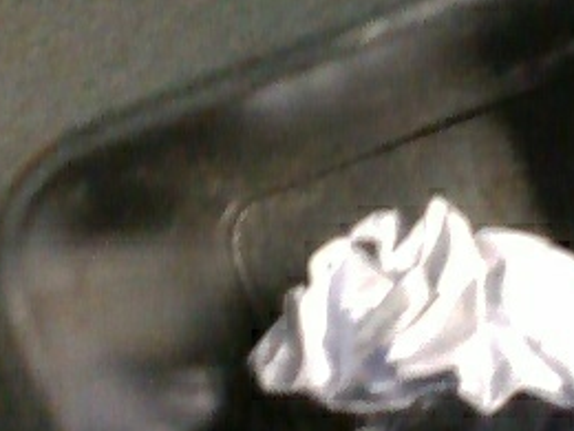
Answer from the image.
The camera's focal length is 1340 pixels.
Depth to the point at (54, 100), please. The photo places the point at (54, 100) at a depth of 22.5cm.
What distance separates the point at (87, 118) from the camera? The depth of the point at (87, 118) is 22.5cm.
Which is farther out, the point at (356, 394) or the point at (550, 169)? From the camera's viewpoint, the farther of the point at (356, 394) and the point at (550, 169) is the point at (550, 169).
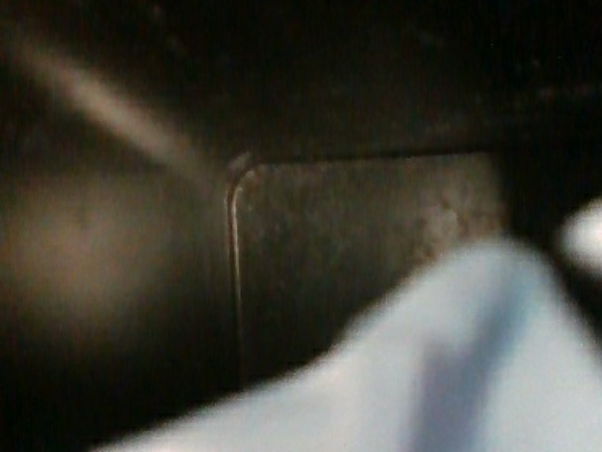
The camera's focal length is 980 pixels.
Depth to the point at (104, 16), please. The photo places the point at (104, 16) at a depth of 7.0cm.
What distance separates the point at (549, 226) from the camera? The depth of the point at (549, 226) is 18.1cm.
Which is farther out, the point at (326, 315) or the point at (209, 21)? From the camera's viewpoint, the farther of the point at (326, 315) and the point at (209, 21) is the point at (326, 315).
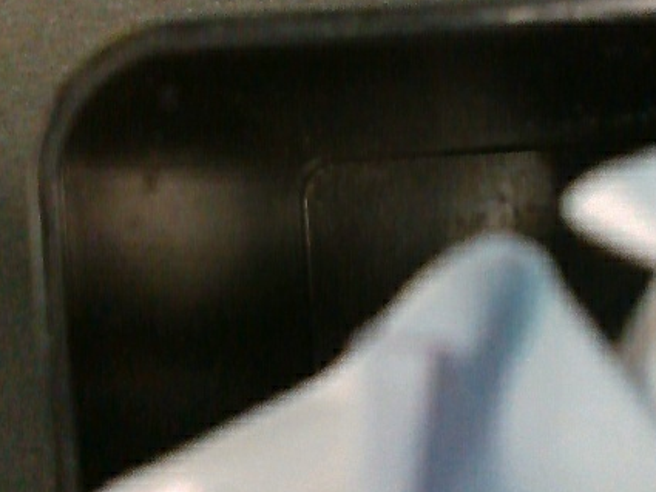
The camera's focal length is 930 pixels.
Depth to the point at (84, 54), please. The photo places the point at (84, 54) at a depth of 19.2cm.
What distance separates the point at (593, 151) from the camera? The depth of the point at (593, 151) is 18.2cm.
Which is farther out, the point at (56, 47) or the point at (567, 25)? From the camera's viewpoint, the farther of the point at (56, 47) and the point at (567, 25) is the point at (56, 47).
